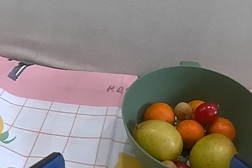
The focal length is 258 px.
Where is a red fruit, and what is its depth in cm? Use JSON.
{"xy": [206, 112], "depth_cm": 36.2}
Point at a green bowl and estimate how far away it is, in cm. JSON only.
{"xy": [248, 104], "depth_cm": 37.1}
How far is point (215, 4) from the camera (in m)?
0.485
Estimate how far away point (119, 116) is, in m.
0.412
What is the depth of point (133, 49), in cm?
51.3
